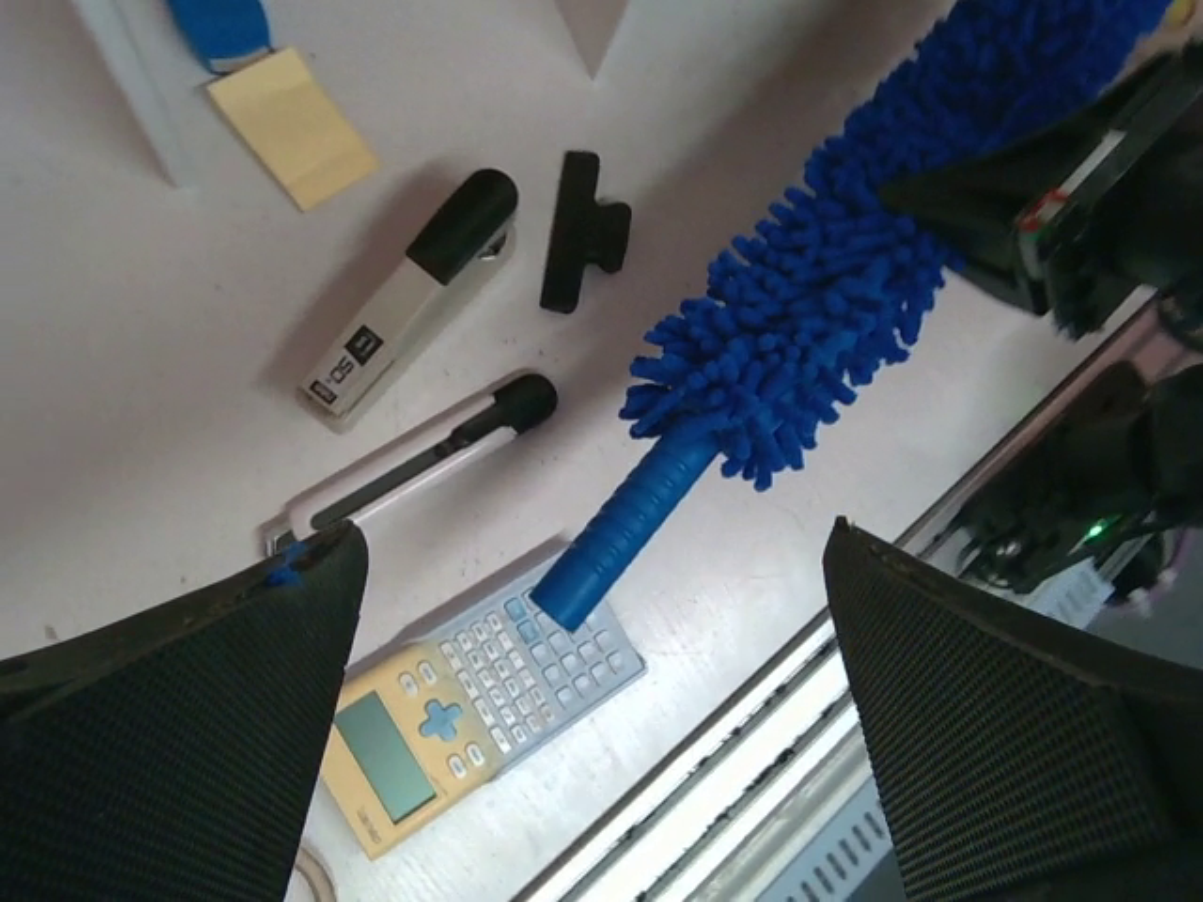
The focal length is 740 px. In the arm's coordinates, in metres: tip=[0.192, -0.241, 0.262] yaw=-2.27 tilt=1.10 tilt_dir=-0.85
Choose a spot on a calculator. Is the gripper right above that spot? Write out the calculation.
Calculator: pixel (453, 709)
Where the gripper would land: (455, 574)
Gap right in the picture ≈ 0.000 m
Gap up in the picture ≈ -0.065 m
Picture right, in the arm's axes = (cos(yaw), sin(yaw)) = (cos(-2.27), sin(-2.27)) = (-0.644, -0.765)
Picture up, in the arm's axes = (-sin(yaw), cos(yaw)) = (0.765, -0.644)
Move = gap right × picture right + gap up × picture up = 0.000 × (-0.644, -0.765) + (-0.065) × (0.765, -0.644) = (-0.050, 0.042) m
New position = tip + move = (0.192, -0.241) + (-0.050, 0.042) = (0.142, -0.199) m
Distance to move = √((-0.050)² + 0.042²) = 0.065 m
Lined up (within 0.02 m)? 0.065 ≥ 0.02, so no
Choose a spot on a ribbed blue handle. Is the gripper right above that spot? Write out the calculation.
Ribbed blue handle: pixel (578, 581)
Where the gripper would land: (455, 574)
Gap right in the picture ≈ 0.032 m
Gap up in the picture ≈ -0.006 m
Picture right, in the arm's axes = (cos(yaw), sin(yaw)) = (cos(-2.27), sin(-2.27)) = (-0.644, -0.765)
Picture up, in the arm's axes = (-sin(yaw), cos(yaw)) = (0.765, -0.644)
Move = gap right × picture right + gap up × picture up = 0.032 × (-0.644, -0.765) + (-0.006) × (0.765, -0.644) = (-0.025, -0.021) m
New position = tip + move = (0.192, -0.241) + (-0.025, -0.021) = (0.167, -0.262) m
Distance to move = √((-0.025)² + (-0.021)²) = 0.033 m
Lined up (within 0.02 m)? 0.033 ≥ 0.02, so no
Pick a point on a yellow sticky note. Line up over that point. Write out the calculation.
Yellow sticky note: pixel (273, 102)
Where the gripper would land: (455, 574)
Gap right in the picture ≈ -0.107 m
Gap up in the picture ≈ 0.243 m
Picture right, in the arm's axes = (cos(yaw), sin(yaw)) = (cos(-2.27), sin(-2.27)) = (-0.644, -0.765)
Picture up, in the arm's axes = (-sin(yaw), cos(yaw)) = (0.765, -0.644)
Move = gap right × picture right + gap up × picture up = -0.107 × (-0.644, -0.765) + 0.243 × (0.765, -0.644) = (0.255, -0.075) m
New position = tip + move = (0.192, -0.241) + (0.255, -0.075) = (0.447, -0.316) m
Distance to move = √(0.255² + (-0.075)²) = 0.266 m
Lined up before moving (within 0.02 m)? 0.266 ≥ 0.02, so no
